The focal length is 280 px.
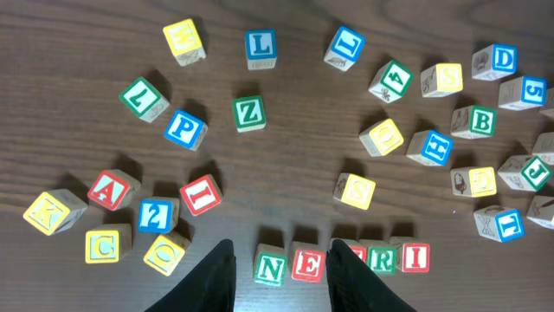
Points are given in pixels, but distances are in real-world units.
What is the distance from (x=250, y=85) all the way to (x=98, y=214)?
0.690ft

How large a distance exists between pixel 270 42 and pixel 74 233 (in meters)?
0.281

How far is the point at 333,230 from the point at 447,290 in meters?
0.157

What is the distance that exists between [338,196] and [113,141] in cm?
24.4

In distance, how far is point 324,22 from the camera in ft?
1.061

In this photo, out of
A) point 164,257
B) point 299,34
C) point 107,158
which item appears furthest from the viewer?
point 299,34

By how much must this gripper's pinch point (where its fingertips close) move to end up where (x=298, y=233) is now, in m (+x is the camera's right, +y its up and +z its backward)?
(0.022, -0.052, -0.216)

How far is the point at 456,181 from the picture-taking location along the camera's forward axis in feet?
1.063

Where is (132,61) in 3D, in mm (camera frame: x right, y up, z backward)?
(-157, 102, -299)

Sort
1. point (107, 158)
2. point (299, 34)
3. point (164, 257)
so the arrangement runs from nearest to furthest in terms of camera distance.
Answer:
point (164, 257)
point (107, 158)
point (299, 34)

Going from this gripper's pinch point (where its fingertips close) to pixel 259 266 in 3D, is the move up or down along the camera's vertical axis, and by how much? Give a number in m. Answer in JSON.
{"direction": "down", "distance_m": 0.075}

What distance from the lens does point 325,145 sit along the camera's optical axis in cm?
31.8

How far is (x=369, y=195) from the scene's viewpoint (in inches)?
11.45

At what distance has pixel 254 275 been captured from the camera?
278mm

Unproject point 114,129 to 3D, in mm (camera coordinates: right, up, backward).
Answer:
(-173, 28, -294)

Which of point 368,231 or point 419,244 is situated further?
point 368,231

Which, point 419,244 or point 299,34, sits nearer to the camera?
point 419,244

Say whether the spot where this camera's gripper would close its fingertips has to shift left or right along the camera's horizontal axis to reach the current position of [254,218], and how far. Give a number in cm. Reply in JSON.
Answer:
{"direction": "left", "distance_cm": 2.6}

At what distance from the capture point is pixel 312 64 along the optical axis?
0.320m

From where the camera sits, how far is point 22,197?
28.2 centimetres

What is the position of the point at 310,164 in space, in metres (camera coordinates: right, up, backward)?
(0.035, -0.009, -0.315)

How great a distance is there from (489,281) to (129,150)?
44.1 cm

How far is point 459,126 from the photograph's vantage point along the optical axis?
32.1 centimetres

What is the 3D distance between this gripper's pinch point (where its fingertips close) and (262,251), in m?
0.196

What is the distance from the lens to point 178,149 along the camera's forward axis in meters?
0.301

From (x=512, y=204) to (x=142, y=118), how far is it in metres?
0.434

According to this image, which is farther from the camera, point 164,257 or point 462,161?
point 462,161
